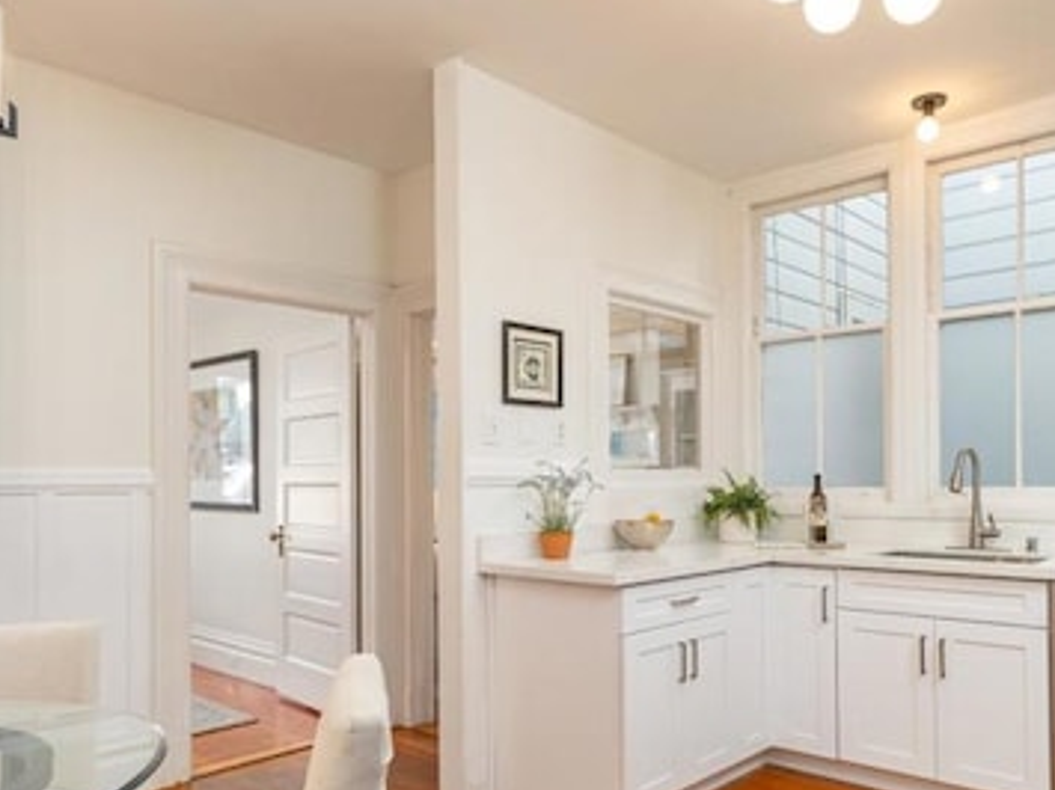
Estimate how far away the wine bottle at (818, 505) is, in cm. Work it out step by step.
Edge pixels: (815, 472), (819, 546)
Actual size ≈ 33.7 cm
Apparent size = √((819 − 815)² + (546 − 472)²) = 74 px
Focal length ≈ 860 px
Depth = focal length × actual size / apparent size = 860 × 33.7 / 74 = 391.6 cm
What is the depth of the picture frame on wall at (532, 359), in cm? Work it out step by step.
Edge pixels: (531, 324), (531, 407)
Actual size ≈ 32.0 cm
Apparent size = 407 − 324 = 83 px
Depth = focal length × actual size / apparent size = 860 × 32.0 / 83 = 331.6 cm
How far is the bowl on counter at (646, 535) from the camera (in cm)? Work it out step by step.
Edge pixels: (612, 533), (674, 527)
Actual size ≈ 25.2 cm
Apparent size = √((674 − 612)² + (533 − 527)²) = 62 px
Depth = focal length × actual size / apparent size = 860 × 25.2 / 62 = 349.5 cm
